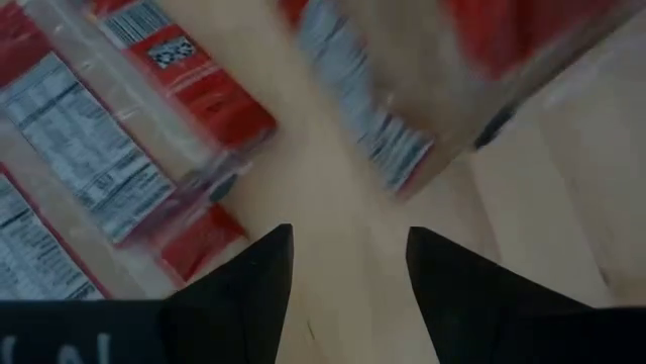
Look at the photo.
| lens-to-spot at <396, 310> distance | 16 cm |
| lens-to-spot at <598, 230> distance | 17 cm |
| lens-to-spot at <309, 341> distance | 16 cm |
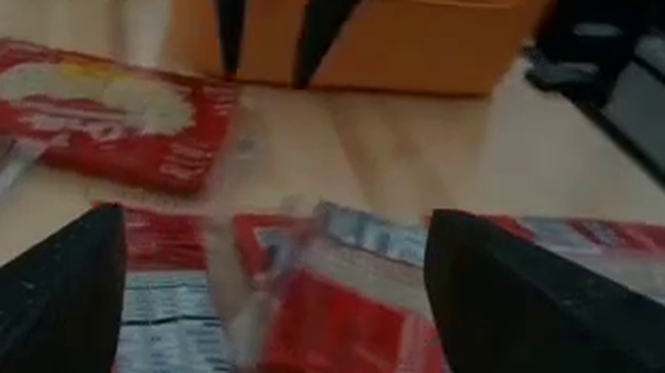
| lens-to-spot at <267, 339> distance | 23 cm |
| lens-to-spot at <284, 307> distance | 24 cm |
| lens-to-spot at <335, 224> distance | 29 cm |
